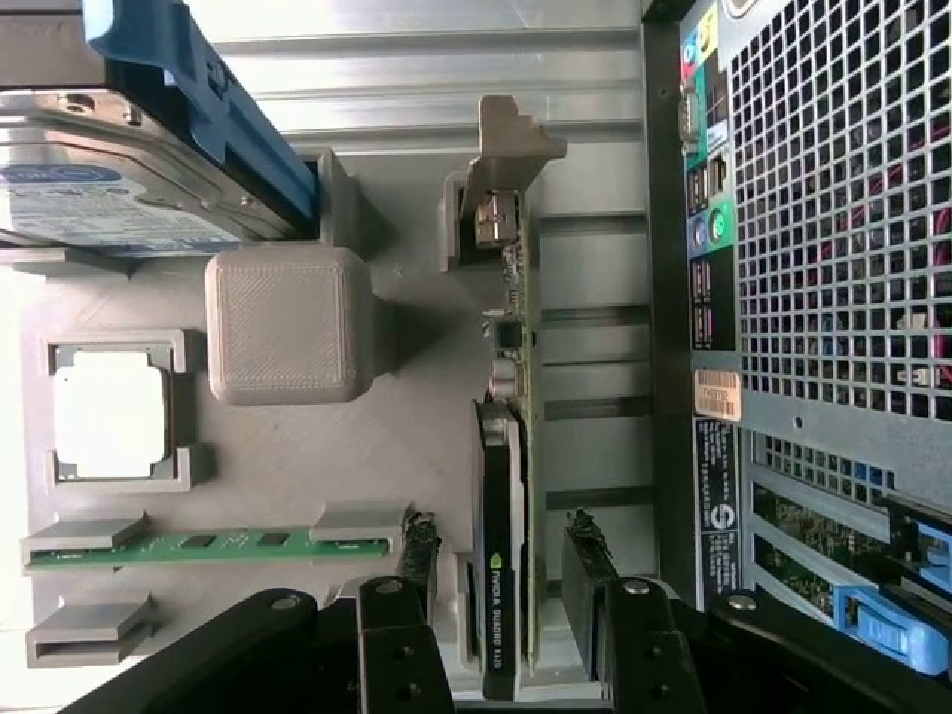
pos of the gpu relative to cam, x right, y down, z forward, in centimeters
(0.8, 2.4, 17.3)
